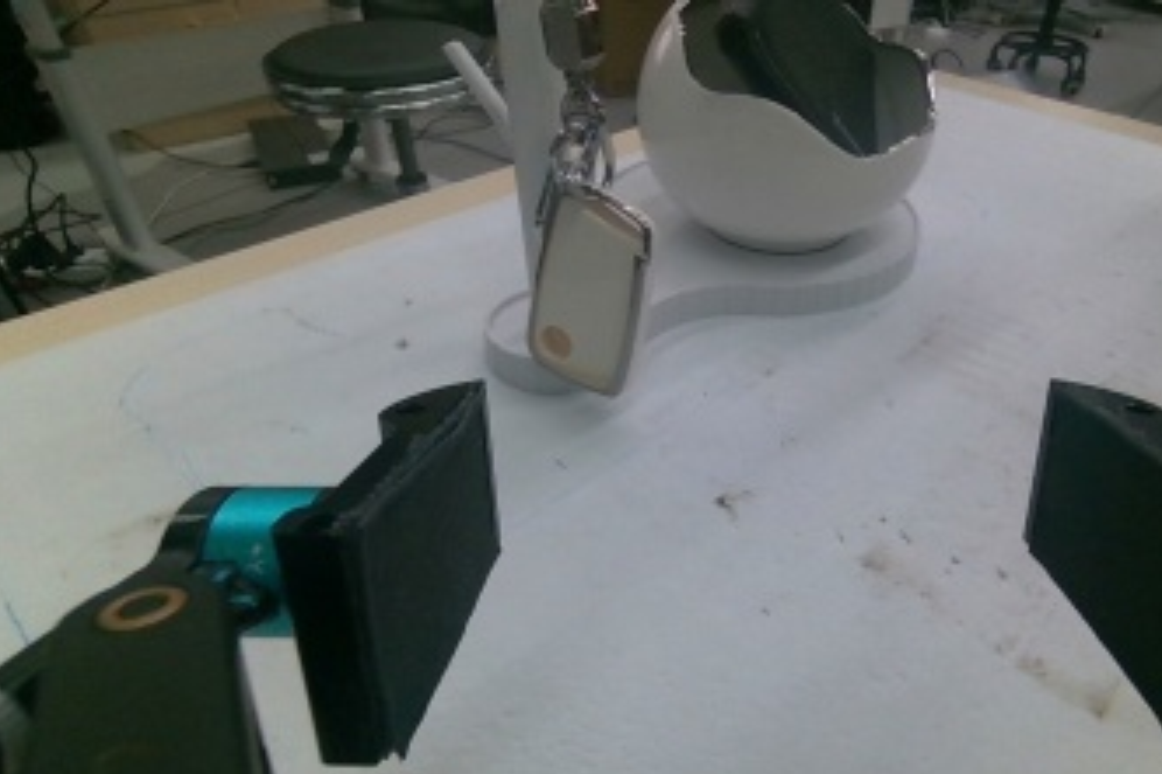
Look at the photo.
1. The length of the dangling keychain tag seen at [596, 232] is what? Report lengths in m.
0.066 m
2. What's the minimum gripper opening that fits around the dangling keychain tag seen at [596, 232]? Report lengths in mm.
38 mm
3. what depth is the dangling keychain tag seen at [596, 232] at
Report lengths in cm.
24.7 cm
